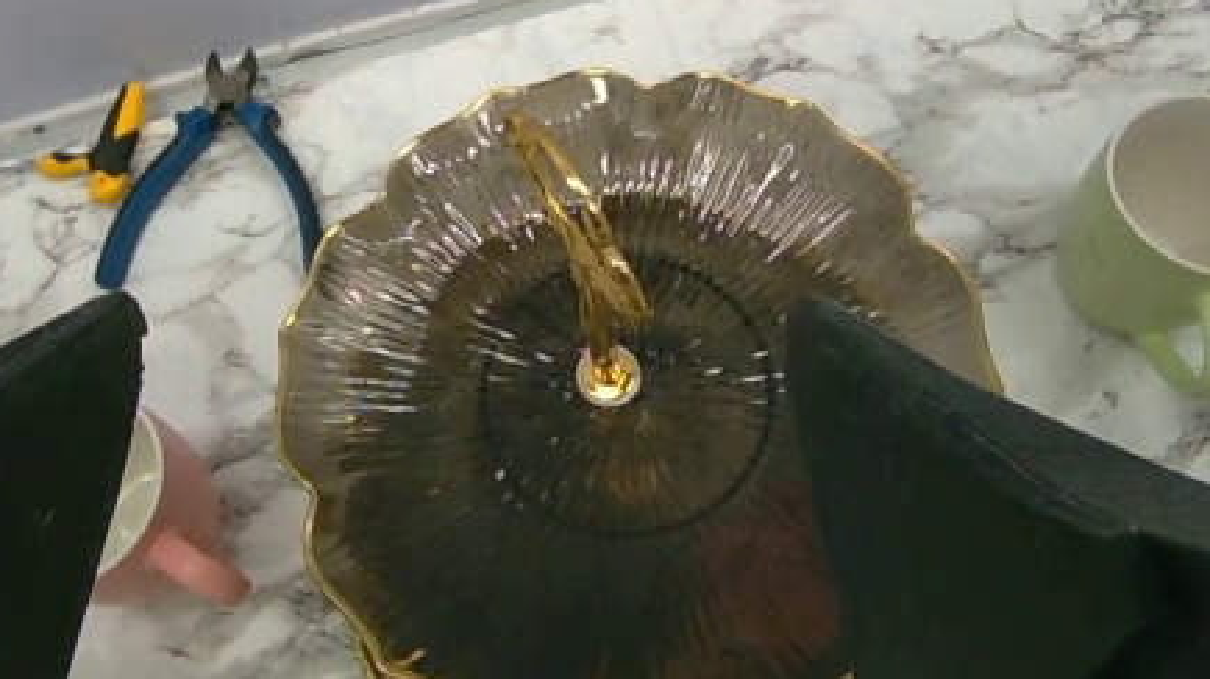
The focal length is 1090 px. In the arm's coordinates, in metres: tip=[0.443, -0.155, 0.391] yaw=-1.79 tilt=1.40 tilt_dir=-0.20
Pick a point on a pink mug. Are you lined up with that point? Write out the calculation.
Pink mug: pixel (162, 538)
Going straight down, the gripper lands at: (535, 525)
Error right in the picture ≈ -0.158 m
Error up in the picture ≈ 0.032 m
Picture right, in the arm's axes = (cos(yaw), sin(yaw)) = (cos(-1.79), sin(-1.79)) = (-0.217, -0.976)
Picture up, in the arm's axes = (-sin(yaw), cos(yaw)) = (0.976, -0.217)
Move = error right × picture right + error up × picture up = -0.158 × (-0.217, -0.976) + 0.032 × (0.976, -0.217) = (0.066, 0.147) m
New position = tip + move = (0.443, -0.155) + (0.066, 0.147) = (0.509, -0.008) m
Length of the move = √(0.066² + 0.147²) = 0.161 m
Lined up (within 0.02 m)? 0.161 ≥ 0.02, so no
